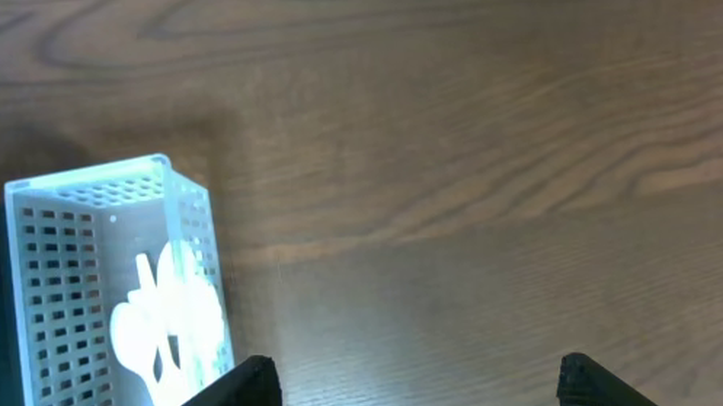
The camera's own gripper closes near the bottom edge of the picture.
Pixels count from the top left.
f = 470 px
**What's the fingertip-to-target distance if the target is the white container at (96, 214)? No need to be exact.**
43 centimeters

